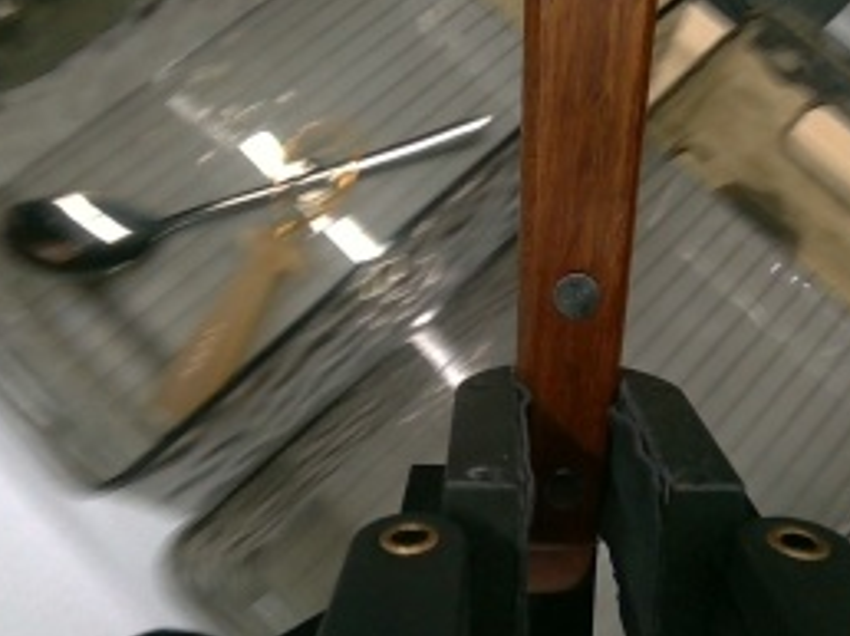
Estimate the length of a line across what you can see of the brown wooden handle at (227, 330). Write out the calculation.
Real size ≈ 8.3 cm
Opposite edges: (171, 417), (291, 232)
Size in the image = sqrt((291 - 171)^2 + (417 - 232)^2) = 221 px
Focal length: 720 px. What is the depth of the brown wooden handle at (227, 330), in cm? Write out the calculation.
Distance = focal length * real size / size in the image = 720 * 8.3 / 221 = 27.0 cm
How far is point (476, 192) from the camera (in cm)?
22.6
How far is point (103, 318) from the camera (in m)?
0.262
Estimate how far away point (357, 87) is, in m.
0.301
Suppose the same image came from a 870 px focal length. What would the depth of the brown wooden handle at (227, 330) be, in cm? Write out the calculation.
Distance = focal length * real size / size in the image = 870 * 8.3 / 221 = 32.7 cm
